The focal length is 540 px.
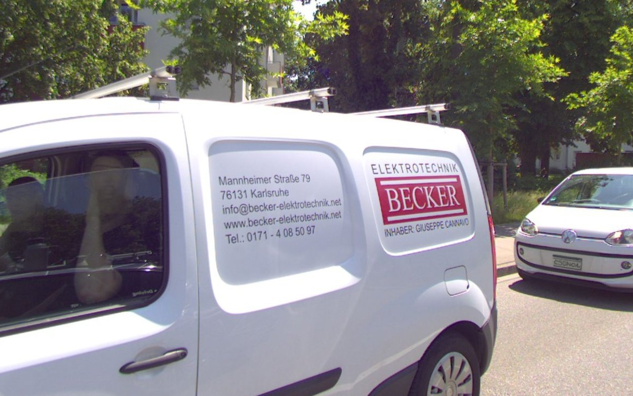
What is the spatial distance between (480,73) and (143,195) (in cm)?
1277

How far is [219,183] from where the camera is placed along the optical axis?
2.04m

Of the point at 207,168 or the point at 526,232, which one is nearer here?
the point at 207,168

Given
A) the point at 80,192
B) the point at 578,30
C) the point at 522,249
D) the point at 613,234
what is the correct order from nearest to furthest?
the point at 80,192 → the point at 613,234 → the point at 522,249 → the point at 578,30

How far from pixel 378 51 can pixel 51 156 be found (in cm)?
1500

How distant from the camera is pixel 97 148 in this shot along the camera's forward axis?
6.00 ft

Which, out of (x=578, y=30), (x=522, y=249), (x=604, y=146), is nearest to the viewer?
(x=522, y=249)

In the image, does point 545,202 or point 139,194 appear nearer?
point 139,194

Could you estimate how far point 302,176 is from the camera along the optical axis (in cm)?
235

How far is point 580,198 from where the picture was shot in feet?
27.1

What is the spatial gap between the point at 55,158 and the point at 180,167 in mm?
423

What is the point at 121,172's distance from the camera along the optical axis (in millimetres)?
2052

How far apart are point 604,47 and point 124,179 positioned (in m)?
26.5

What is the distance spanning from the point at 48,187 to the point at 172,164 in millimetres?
431

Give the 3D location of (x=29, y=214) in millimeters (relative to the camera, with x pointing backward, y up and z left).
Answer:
(-2508, -74, 1375)

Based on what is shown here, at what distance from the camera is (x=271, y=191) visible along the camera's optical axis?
2202mm

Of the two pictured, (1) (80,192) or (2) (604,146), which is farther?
(2) (604,146)

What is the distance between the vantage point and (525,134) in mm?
25383

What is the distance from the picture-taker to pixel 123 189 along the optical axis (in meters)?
1.98

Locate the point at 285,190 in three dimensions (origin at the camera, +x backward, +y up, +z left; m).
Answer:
(-2.26, 0.03, 0.13)

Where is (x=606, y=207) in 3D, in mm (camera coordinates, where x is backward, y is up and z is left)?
(-6691, -102, -3490)

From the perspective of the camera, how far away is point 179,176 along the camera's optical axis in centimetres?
188

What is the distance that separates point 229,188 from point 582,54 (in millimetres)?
26270
